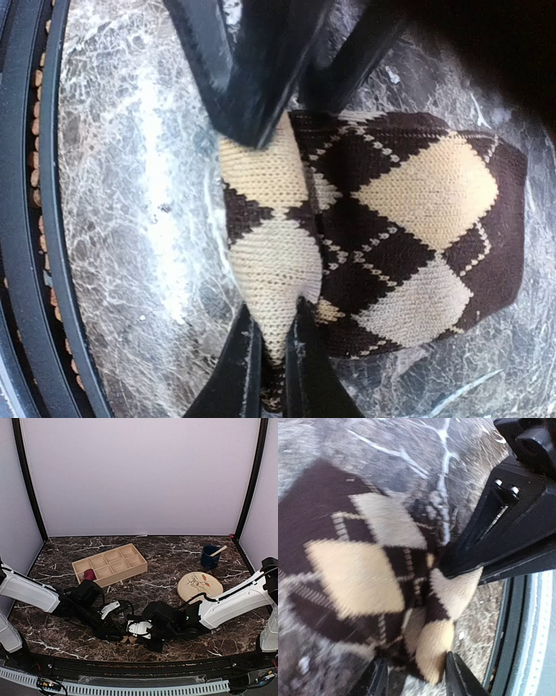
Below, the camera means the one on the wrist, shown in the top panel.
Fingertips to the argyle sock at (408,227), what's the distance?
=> 4.8 cm
